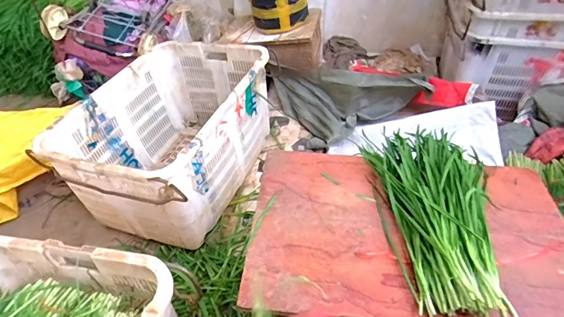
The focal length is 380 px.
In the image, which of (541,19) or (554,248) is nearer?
(554,248)

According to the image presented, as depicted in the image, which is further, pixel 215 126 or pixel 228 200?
pixel 228 200

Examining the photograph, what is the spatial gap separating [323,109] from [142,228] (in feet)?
2.671

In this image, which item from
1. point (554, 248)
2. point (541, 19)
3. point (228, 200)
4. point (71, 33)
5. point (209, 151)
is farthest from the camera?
point (71, 33)

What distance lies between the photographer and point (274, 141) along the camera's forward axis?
150.5 cm

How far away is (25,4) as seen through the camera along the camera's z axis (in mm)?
1903

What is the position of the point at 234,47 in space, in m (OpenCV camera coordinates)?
(-0.176, -0.414, 1.438)

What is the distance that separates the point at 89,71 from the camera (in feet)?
5.826

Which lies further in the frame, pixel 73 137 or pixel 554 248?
pixel 73 137

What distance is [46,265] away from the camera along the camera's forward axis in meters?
0.786

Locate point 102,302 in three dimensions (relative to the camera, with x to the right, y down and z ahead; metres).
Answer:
(-0.339, 0.272, 0.726)

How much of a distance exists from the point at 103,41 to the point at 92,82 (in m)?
0.232

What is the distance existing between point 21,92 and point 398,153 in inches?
74.10

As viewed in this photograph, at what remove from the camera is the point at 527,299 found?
0.633 metres

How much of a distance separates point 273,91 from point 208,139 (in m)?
0.729

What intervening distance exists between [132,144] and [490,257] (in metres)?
1.219

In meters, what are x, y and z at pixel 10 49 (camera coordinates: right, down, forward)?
(-1.247, -0.502, 1.768)

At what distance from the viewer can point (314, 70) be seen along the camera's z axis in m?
1.630

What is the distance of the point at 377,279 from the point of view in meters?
0.655

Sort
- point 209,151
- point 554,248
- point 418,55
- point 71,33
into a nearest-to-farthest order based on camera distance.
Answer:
point 554,248 → point 209,151 → point 71,33 → point 418,55

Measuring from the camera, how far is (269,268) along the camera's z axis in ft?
2.172

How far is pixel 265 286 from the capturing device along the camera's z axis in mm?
637

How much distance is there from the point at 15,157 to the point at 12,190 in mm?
115
